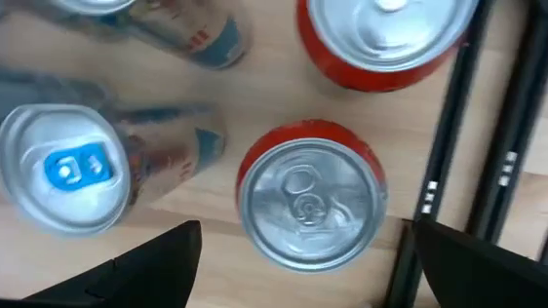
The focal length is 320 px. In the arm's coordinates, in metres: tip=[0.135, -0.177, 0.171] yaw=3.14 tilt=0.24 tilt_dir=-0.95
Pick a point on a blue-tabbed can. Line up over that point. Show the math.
Blue-tabbed can: pixel (65, 170)
Going straight down, the gripper lands at: (315, 217)
Error right in the picture ~ -0.093 m
Error up in the picture ~ 0.020 m
Picture right, in the arm's axes = (cos(yaw), sin(yaw)) = (cos(3.14), sin(3.14)) = (-1.000, 0.002)
Picture up, in the arm's axes = (-sin(yaw), cos(yaw)) = (-0.002, -1.000)
Move = error right * picture right + error up * picture up = -0.093 * (-1.000, 0.002) + 0.020 * (-0.002, -1.000) = (0.093, -0.020) m
Target = tip + move = (0.135, -0.177) + (0.093, -0.020) = (0.228, -0.197) m
Distance to move = sqrt(0.093**2 + (-0.020)**2) = 0.095 m
Lined up before the move (within 0.02 m)? 0.095 >= 0.02, so no
